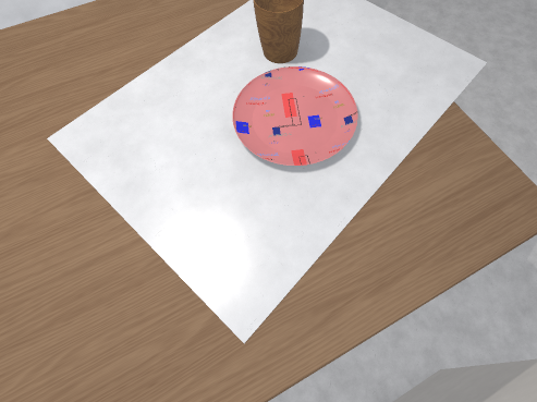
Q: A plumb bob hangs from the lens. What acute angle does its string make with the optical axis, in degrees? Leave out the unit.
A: 25
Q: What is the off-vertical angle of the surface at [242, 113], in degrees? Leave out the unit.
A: 66
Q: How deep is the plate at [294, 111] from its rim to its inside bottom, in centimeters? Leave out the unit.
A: 1.4
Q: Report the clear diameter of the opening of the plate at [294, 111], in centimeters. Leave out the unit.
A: 19.5
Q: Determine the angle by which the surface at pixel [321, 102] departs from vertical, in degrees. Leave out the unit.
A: 90
